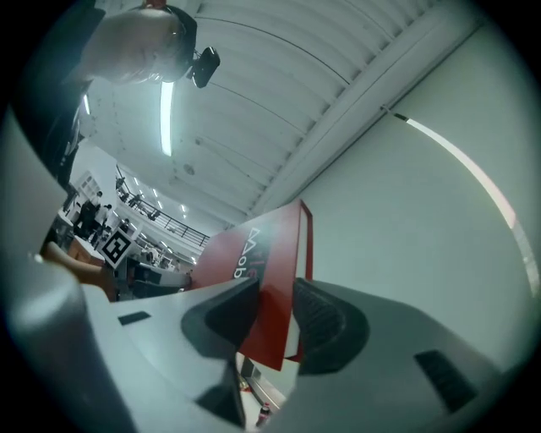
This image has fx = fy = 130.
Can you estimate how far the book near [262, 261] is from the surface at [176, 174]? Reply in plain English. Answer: The distance of the surface at [176, 174] from the book near [262, 261] is about 303.7 centimeters.
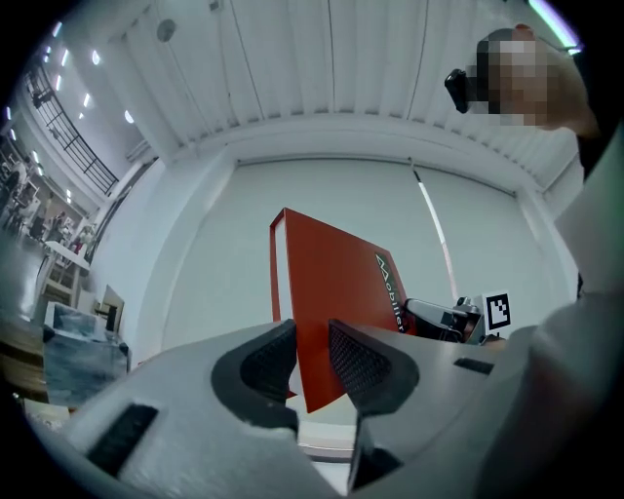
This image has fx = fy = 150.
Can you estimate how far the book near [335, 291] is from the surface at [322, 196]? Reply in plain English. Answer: The distance of the surface at [322, 196] from the book near [335, 291] is about 95.4 centimeters.
